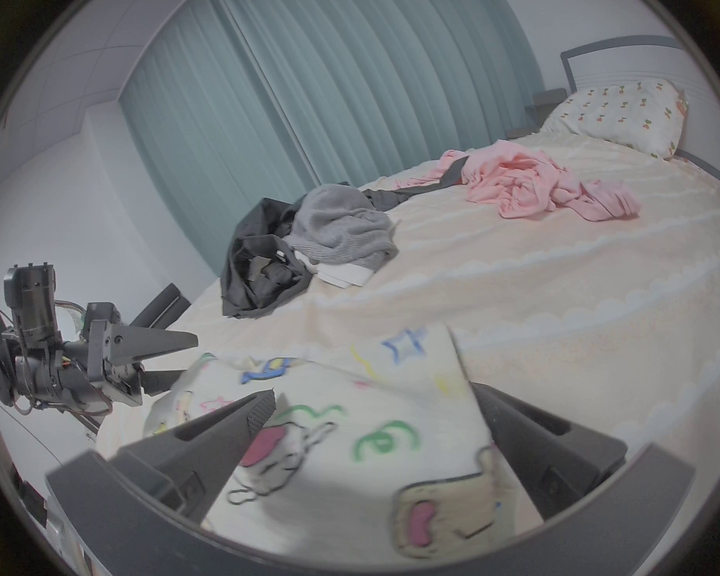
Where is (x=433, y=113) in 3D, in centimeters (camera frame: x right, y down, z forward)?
(44.4, -106.9, 95.2)

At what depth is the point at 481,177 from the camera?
273 mm

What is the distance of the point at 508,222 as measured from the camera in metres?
0.199

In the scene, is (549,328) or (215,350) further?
(215,350)

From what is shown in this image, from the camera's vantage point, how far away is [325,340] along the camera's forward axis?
0.580 feet

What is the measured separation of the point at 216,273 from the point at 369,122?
218.4 centimetres

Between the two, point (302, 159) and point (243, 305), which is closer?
point (243, 305)

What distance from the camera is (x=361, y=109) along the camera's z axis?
100.7 centimetres

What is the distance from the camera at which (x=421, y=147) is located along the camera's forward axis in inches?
43.27

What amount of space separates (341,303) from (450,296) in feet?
0.368

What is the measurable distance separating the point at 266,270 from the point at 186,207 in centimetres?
218.5

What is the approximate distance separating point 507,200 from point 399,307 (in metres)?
0.216

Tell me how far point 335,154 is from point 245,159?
74.4 centimetres

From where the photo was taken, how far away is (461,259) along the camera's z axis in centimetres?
18.4

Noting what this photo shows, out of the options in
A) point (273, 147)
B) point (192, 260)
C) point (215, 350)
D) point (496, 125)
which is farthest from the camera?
point (192, 260)

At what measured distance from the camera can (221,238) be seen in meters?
1.776

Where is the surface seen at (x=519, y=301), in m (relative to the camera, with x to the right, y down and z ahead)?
(0.112, 0.009, 0.118)

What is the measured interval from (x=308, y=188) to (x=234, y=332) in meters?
1.370

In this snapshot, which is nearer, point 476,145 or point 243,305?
point 243,305

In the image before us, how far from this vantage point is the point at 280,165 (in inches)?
51.18

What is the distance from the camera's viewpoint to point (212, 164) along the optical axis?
4.313 feet

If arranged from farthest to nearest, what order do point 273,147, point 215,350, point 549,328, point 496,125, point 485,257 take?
1. point 273,147
2. point 496,125
3. point 215,350
4. point 485,257
5. point 549,328

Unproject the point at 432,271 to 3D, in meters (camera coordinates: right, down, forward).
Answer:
(0.071, -0.016, 0.189)
